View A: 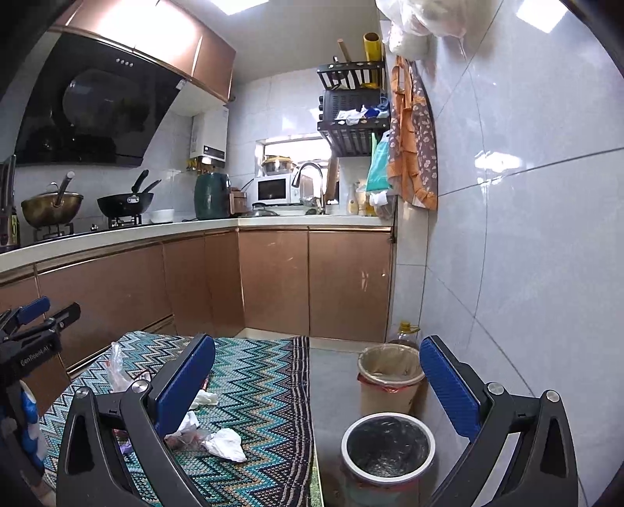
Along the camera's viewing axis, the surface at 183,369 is 0.077 metres out.
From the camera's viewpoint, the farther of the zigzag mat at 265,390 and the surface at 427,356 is the zigzag mat at 265,390.
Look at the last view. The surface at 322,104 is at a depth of 1.233 metres.
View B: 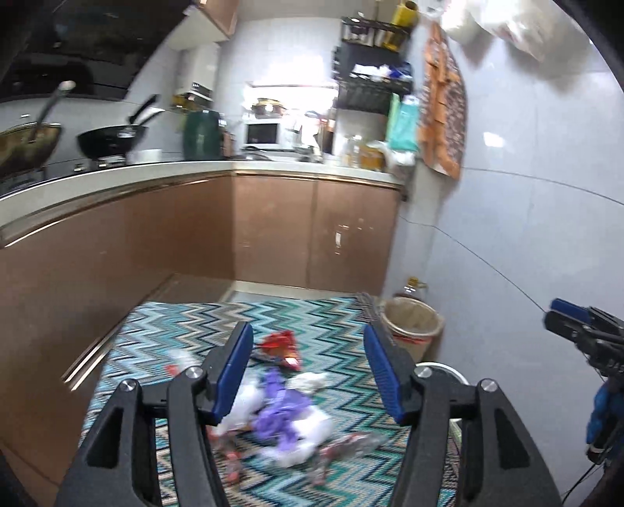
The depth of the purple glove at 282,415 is 0.257 metres.
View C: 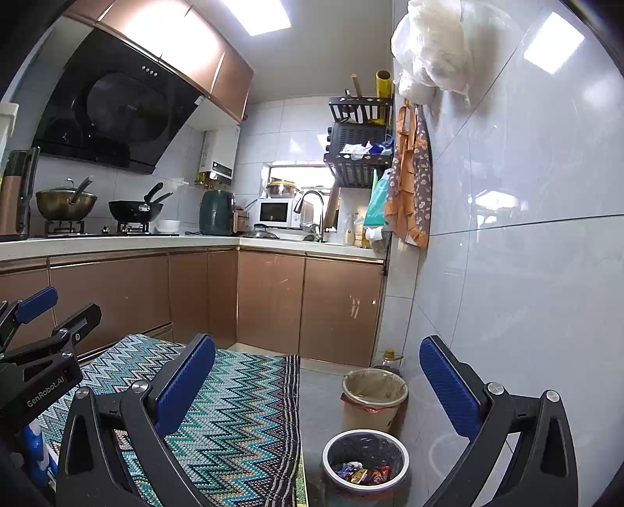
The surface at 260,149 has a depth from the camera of 2.012 metres.
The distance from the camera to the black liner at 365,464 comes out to 0.589 metres.
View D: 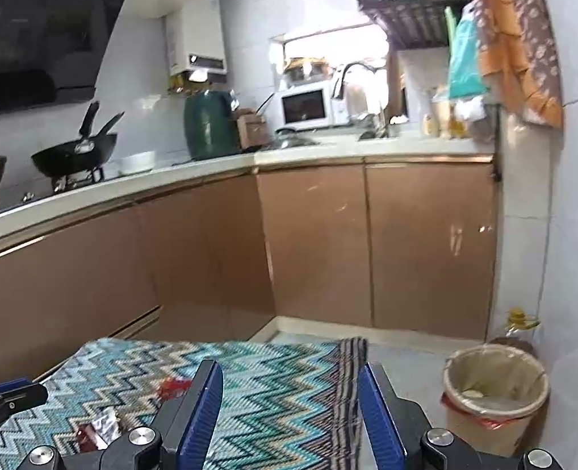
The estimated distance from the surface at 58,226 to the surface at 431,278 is 1.174 metres.
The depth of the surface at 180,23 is 1.542 metres.
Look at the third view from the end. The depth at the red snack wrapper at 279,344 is 0.375 metres.
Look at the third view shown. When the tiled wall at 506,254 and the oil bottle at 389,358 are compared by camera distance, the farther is the oil bottle.
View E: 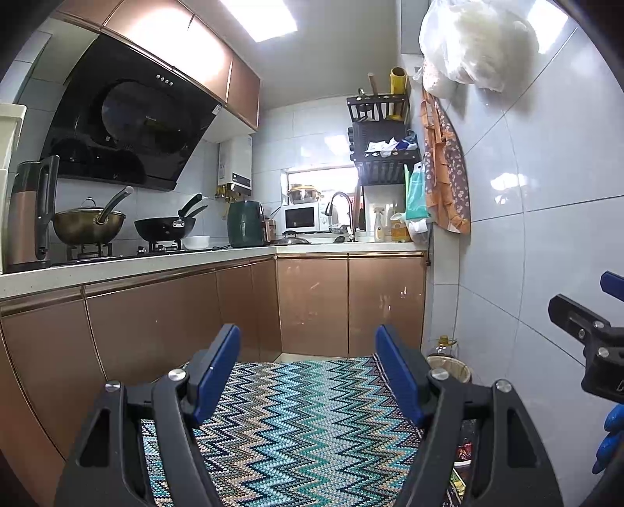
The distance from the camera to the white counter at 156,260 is 0.615 metres.
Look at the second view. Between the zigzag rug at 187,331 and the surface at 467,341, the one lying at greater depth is the surface at 467,341.
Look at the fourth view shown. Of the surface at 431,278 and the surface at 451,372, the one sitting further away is the surface at 431,278.
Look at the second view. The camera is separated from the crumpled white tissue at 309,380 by 0.346 metres.
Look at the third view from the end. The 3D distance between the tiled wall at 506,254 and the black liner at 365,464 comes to 0.752 metres.
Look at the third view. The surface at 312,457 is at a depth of 0.738 metres.
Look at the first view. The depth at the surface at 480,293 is 0.434 metres.
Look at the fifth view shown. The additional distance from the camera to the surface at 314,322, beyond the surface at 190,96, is 0.580 metres.
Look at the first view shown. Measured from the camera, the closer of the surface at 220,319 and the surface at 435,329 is the surface at 435,329.
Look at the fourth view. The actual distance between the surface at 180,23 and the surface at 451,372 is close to 1.924 metres.
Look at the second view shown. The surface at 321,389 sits 0.358 metres from the camera.
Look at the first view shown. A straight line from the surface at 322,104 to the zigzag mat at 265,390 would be 1.481 metres long.
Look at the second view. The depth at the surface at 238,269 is 1.432 metres.
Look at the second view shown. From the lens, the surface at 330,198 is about 1.226 metres away.
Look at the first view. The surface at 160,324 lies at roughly 0.825 metres from the camera.
